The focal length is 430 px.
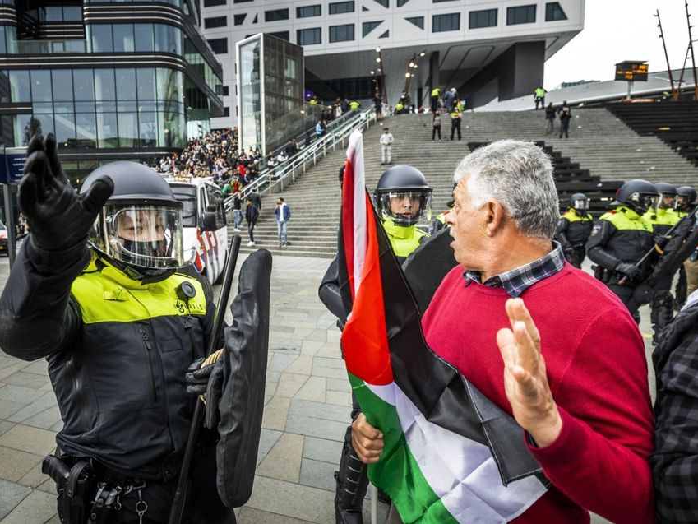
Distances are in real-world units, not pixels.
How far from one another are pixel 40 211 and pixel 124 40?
113ft

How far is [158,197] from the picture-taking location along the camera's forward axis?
176cm

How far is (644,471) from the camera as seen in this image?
101 cm

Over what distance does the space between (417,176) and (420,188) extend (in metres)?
0.12

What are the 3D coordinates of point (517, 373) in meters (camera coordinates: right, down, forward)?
(0.32, 0.21, 0.82)

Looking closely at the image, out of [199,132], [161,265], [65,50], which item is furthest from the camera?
[199,132]

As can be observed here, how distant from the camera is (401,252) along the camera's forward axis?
317cm

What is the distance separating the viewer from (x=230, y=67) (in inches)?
1941

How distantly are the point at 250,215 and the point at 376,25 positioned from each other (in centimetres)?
3551

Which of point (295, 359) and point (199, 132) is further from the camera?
point (199, 132)

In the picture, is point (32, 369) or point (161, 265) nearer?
point (161, 265)

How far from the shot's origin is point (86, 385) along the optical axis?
59.7 inches

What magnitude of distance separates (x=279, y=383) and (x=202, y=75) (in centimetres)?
3851

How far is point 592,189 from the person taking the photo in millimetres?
15845

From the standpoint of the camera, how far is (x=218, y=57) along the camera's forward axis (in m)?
48.9

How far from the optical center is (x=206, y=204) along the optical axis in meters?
9.11

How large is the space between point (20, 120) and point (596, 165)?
113 feet

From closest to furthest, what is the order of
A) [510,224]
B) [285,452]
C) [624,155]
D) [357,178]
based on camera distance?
[357,178]
[510,224]
[285,452]
[624,155]

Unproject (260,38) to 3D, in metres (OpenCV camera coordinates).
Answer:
(-4.56, -11.43, 21.75)

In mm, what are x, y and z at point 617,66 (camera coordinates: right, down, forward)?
(21290, -15567, 34616)

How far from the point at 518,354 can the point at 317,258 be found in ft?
41.4

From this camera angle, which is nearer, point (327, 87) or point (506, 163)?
point (506, 163)

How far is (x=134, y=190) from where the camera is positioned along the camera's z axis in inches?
67.5
